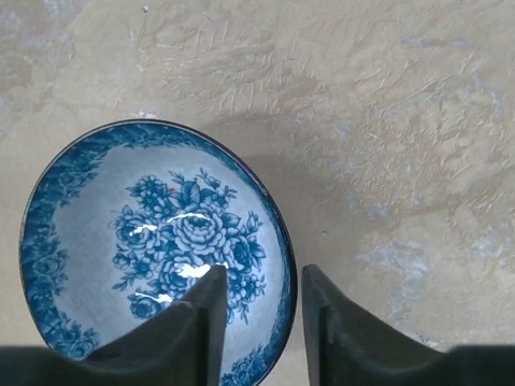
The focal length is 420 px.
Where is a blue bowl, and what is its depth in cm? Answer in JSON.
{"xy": [144, 204], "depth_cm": 20.1}
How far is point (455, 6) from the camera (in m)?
0.172
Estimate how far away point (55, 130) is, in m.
0.229
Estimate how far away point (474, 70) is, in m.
0.174
